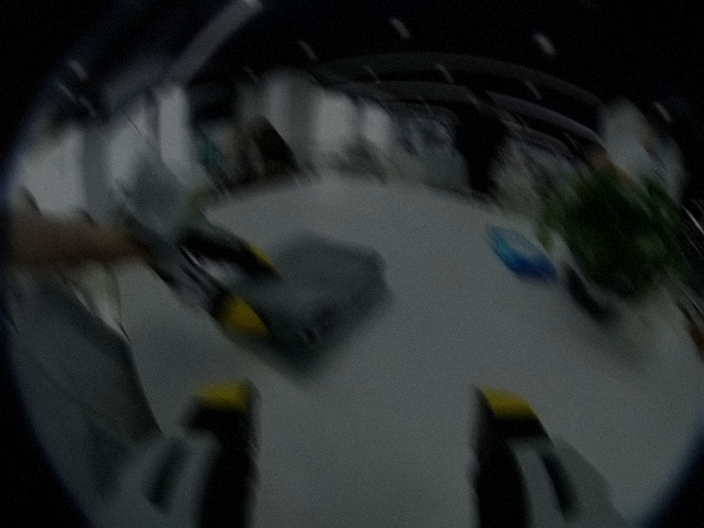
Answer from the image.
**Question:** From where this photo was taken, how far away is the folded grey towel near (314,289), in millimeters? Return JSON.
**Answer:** {"estimate_mm": 251}

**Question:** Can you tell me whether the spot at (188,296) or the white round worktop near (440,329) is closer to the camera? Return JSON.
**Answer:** {"estimate": "spot at (188,296)"}

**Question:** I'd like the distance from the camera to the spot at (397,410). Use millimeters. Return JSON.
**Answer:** {"estimate_mm": 173}

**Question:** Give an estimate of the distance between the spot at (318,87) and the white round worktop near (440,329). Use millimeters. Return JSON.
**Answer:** {"estimate_mm": 5213}

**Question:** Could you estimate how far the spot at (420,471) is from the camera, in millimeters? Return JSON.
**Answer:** {"estimate_mm": 125}

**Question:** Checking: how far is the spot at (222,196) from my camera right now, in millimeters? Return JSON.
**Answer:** {"estimate_mm": 1812}

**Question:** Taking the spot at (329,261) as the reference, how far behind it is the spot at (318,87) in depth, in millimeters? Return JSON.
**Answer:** {"estimate_mm": 3162}

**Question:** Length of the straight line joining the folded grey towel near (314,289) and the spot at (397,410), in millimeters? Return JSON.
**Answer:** {"estimate_mm": 151}

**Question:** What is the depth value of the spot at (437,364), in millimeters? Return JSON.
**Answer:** {"estimate_mm": 217}

